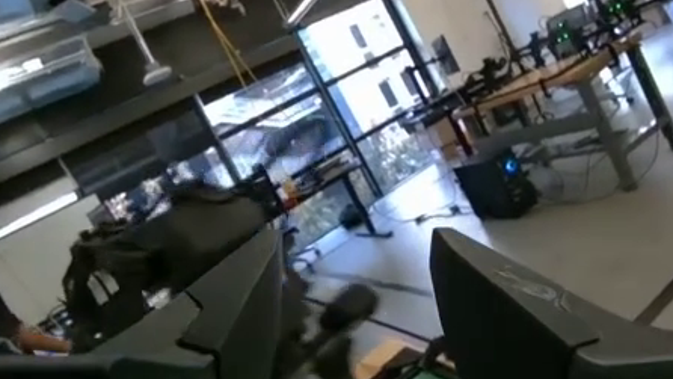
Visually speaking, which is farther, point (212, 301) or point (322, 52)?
point (322, 52)

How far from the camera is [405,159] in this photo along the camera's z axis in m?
5.375

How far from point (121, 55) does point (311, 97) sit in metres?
1.922

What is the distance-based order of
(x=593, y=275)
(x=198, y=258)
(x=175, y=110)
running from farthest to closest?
(x=175, y=110) → (x=593, y=275) → (x=198, y=258)

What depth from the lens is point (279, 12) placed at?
5.144 meters

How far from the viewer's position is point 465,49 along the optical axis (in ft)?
16.715

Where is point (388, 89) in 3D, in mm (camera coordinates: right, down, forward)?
(566, -1093, 5388)

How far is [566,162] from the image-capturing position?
391.5 centimetres

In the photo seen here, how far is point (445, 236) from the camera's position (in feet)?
0.331

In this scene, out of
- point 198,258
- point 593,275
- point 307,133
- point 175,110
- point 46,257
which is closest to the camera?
point 198,258

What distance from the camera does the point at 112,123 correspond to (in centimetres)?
452.2

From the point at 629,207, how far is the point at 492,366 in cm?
337.4

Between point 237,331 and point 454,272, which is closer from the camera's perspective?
point 237,331

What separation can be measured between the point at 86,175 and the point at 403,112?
327.2 centimetres

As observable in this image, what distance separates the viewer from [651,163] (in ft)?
10.899

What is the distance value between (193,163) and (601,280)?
143.05 inches

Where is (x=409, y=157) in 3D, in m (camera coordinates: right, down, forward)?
(0.792, -0.348, 5.393)

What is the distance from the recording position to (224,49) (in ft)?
16.349

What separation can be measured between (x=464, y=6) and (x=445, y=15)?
21.1 cm

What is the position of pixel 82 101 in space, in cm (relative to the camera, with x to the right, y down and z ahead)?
(-236.7, -81.5, 446.9)

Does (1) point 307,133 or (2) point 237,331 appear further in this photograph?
(1) point 307,133

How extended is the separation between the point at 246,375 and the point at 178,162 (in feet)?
16.237

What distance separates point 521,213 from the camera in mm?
3657
